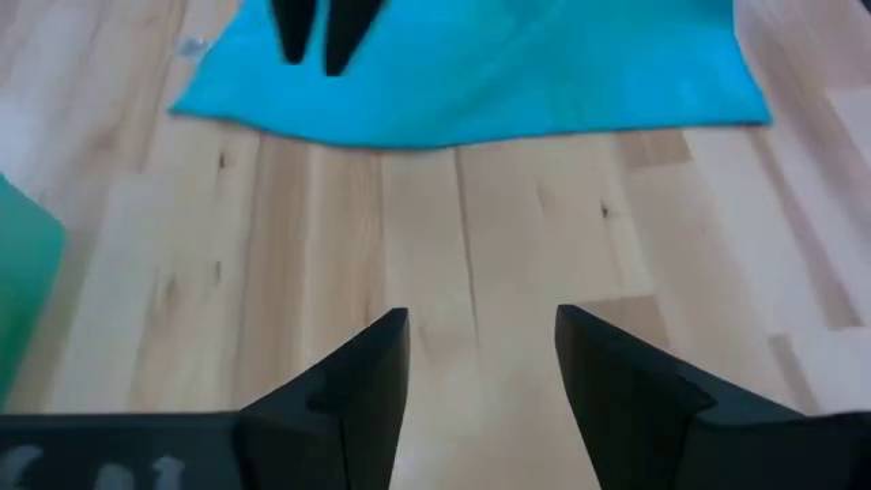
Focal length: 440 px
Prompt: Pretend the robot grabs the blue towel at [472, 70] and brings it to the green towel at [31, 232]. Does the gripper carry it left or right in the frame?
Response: Left

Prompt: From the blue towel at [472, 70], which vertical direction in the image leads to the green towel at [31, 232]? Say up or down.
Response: Down

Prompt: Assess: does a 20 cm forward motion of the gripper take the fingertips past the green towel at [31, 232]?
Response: Yes

